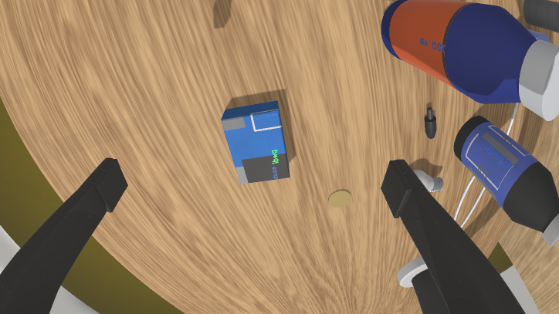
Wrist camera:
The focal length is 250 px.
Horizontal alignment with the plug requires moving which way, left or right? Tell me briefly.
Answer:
Right, as far as I can tell.
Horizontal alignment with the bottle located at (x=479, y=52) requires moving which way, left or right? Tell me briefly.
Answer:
Right, as far as I can tell.
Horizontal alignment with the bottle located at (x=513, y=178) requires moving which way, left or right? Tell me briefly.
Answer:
Right, as far as I can tell.
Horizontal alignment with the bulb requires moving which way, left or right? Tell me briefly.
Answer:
Right, as far as I can tell.
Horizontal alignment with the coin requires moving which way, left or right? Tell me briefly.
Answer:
Right, as far as I can tell.
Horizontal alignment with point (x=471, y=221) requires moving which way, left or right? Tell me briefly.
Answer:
Right, as far as I can tell.
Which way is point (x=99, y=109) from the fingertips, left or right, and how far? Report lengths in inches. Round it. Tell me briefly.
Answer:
Probably 6 inches to the left.
